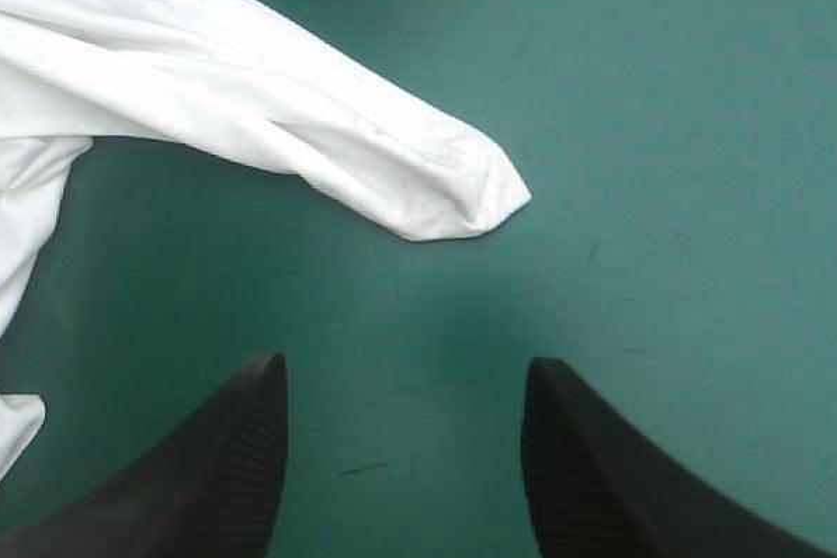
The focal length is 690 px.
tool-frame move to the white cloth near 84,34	Left by 15.6 centimetres, then up by 3.8 centimetres, then forward by 25.2 centimetres
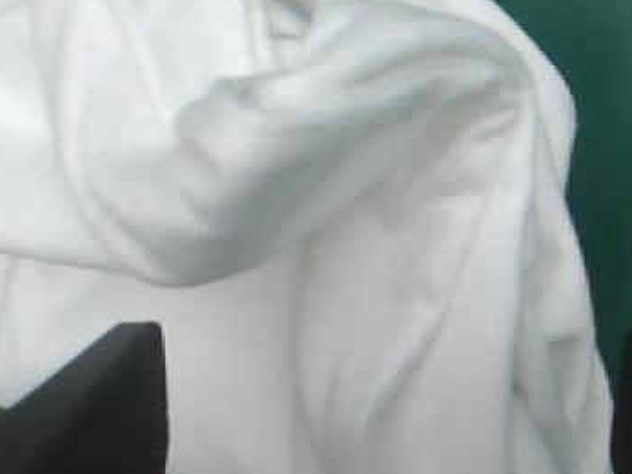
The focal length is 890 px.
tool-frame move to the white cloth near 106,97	Left by 4.3 centimetres, then up by 3.4 centimetres, then forward by 2.6 centimetres
